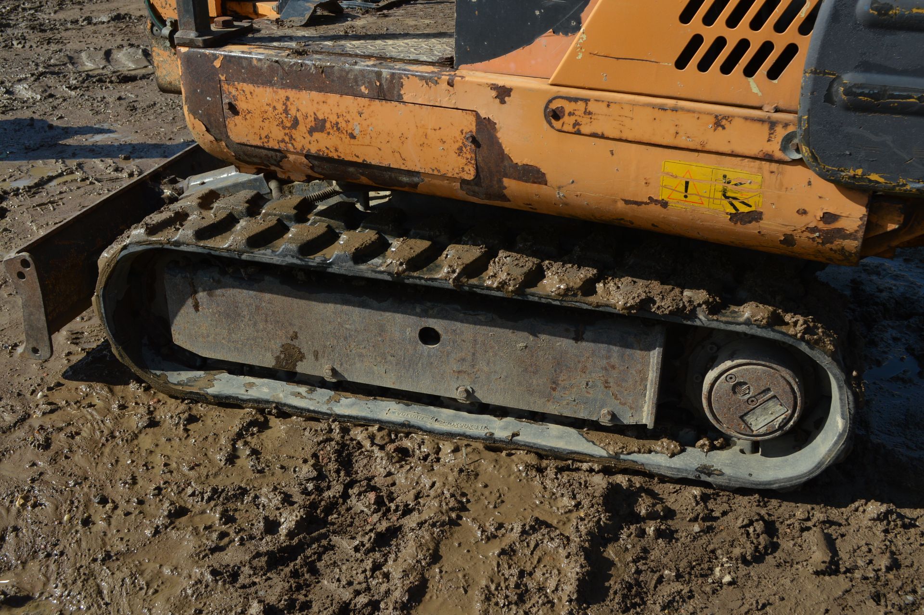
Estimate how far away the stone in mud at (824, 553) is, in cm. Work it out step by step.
Opposite edges: (818, 527), (818, 574)
True span ≈ 16.7 cm
Span in the image = 574 - 527 = 47 px
Focal length ≈ 830 px
Distance from the camera = focal length × true span / span in the image = 830 × 16.7 / 47 = 294.9 cm
